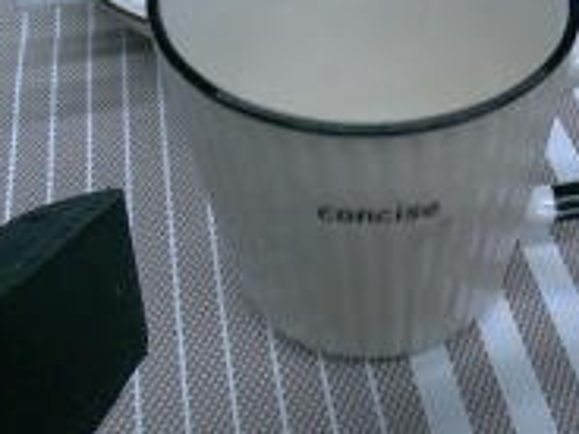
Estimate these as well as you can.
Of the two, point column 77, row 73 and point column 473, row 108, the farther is point column 77, row 73.
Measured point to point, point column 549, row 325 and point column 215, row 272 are 10 centimetres apart.
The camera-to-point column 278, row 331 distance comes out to 20 centimetres.
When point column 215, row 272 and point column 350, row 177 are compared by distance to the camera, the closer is point column 350, row 177.
